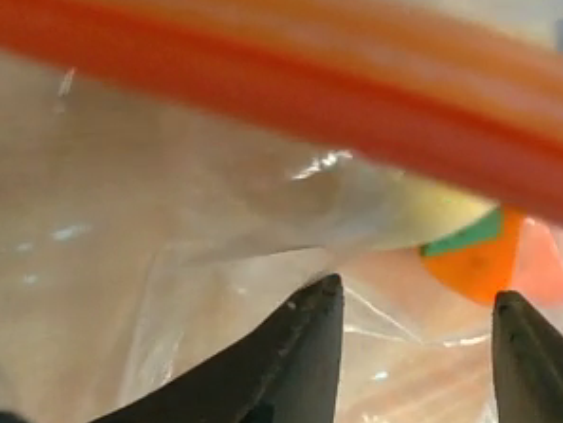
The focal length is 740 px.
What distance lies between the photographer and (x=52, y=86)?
0.16 m

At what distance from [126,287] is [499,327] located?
0.10 m

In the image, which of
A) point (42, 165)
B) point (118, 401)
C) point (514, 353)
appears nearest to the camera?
point (514, 353)

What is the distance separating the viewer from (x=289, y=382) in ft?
0.32

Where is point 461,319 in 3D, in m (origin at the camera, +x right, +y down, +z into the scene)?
(0.069, 0.041, 0.276)

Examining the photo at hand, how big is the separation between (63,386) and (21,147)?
5.9 cm

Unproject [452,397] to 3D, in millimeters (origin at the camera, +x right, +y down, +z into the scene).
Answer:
(68, 74, 288)

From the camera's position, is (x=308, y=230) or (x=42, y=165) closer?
(x=42, y=165)

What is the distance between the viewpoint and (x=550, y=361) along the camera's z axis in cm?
9.8

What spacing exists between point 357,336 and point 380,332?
1.1cm

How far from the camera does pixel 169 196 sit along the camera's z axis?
0.614 ft

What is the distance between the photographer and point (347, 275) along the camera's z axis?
23.1cm

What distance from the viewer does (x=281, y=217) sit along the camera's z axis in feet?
0.66

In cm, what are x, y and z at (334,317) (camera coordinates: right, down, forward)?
(1.0, 2.0, 13.9)

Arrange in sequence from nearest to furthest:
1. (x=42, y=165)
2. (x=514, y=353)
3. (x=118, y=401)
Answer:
(x=514, y=353), (x=42, y=165), (x=118, y=401)

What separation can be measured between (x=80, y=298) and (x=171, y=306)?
0.02 meters

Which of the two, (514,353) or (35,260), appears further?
(35,260)

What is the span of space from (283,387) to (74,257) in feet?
0.32

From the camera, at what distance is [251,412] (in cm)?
8.5

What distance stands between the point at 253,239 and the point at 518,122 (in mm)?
118

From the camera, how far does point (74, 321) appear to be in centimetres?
18.3

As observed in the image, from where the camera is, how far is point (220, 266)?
0.20 m

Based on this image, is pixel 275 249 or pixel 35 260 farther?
pixel 275 249
